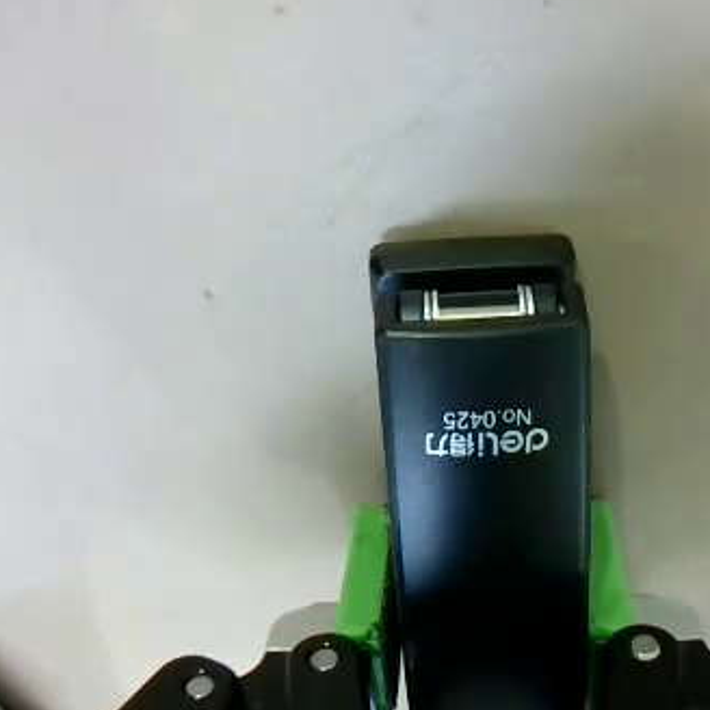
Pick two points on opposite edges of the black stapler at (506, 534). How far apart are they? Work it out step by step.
Physical size: about 2.8 cm
Edge pixels: (391, 543), (592, 529)
Size in pixels = sqrt((592 - 391)^2 + (543 - 529)^2) = 201 px
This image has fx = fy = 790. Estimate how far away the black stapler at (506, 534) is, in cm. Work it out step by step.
Depth = focal length * physical size / size in pixels = 790 * 2.8 / 201 = 11.0 cm
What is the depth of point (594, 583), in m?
0.118
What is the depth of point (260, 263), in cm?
13.6
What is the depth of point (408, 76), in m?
0.118
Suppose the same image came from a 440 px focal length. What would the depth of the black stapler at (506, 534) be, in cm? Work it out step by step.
Depth = focal length * physical size / size in pixels = 440 * 2.8 / 201 = 6.1 cm
